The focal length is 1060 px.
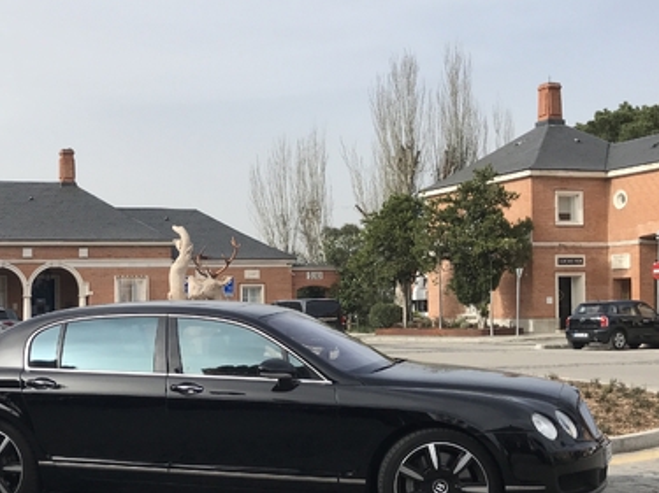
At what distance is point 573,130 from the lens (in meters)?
52.6

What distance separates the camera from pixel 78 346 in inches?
293

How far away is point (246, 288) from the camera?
58503 mm

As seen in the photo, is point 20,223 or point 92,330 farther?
point 20,223

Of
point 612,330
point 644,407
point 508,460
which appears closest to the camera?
point 508,460

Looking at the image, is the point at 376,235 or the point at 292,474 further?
the point at 376,235

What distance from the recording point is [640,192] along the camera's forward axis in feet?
156

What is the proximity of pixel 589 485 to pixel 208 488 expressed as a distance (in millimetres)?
2450

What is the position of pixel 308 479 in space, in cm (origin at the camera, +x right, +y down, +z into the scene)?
(-14, 149, 675)

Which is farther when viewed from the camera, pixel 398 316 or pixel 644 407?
pixel 398 316

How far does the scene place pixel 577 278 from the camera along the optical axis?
48.8 metres

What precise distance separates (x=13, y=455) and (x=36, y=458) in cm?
20

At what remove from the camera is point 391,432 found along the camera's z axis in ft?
21.9

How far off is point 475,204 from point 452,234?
166 cm

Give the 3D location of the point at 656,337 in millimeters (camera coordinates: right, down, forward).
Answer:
(10009, 2809, 33156)

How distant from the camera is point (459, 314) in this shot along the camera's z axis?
173 ft

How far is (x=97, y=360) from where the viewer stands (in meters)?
7.35

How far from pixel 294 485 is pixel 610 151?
46500mm

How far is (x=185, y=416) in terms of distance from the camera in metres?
6.97

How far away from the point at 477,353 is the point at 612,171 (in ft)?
71.7

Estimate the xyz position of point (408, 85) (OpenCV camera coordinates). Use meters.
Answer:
(4.92, -10.10, 66.51)

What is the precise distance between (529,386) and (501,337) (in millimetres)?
36822

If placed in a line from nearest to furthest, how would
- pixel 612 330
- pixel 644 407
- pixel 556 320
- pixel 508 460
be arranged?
pixel 508 460 → pixel 644 407 → pixel 612 330 → pixel 556 320
